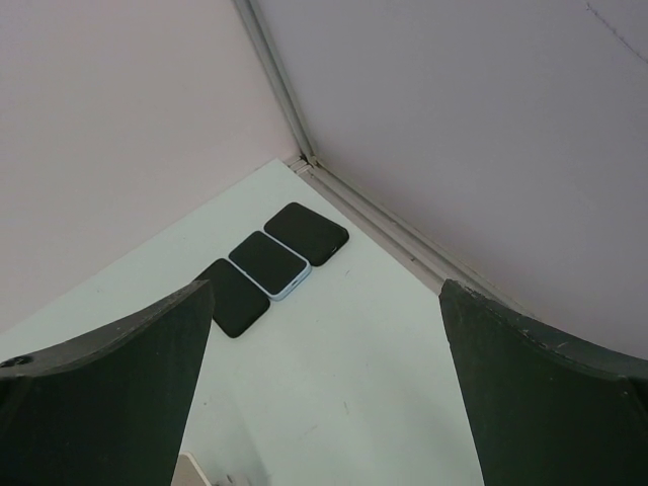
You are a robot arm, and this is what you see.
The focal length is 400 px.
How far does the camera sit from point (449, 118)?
40.6 centimetres

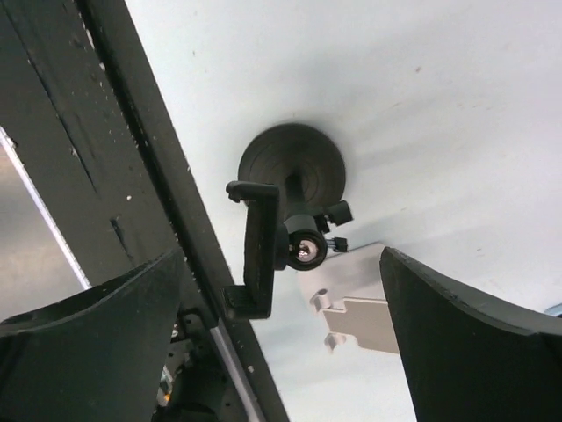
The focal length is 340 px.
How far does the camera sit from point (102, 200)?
35.9 centimetres

